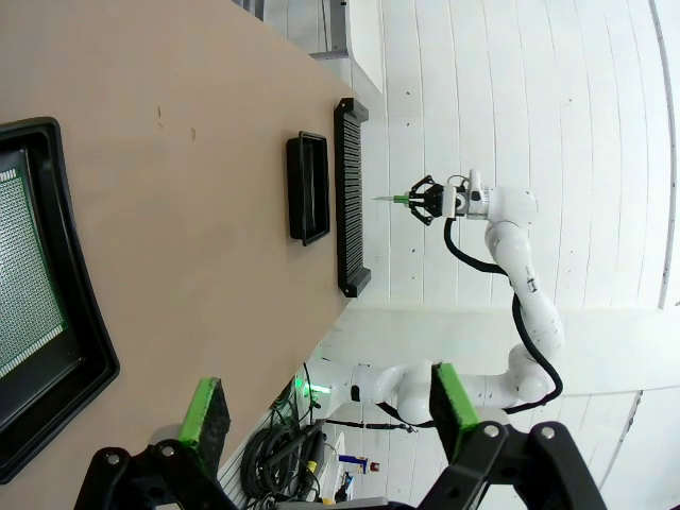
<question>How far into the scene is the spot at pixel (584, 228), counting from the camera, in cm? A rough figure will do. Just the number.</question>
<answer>182</answer>
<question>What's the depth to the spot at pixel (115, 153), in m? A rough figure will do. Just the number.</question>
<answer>0.27</answer>
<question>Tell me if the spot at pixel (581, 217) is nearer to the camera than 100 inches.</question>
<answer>yep</answer>
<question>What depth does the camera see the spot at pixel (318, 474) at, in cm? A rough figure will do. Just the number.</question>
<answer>112</answer>
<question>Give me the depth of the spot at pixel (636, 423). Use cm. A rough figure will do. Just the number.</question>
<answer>186</answer>
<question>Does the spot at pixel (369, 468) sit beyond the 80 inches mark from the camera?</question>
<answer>nope</answer>
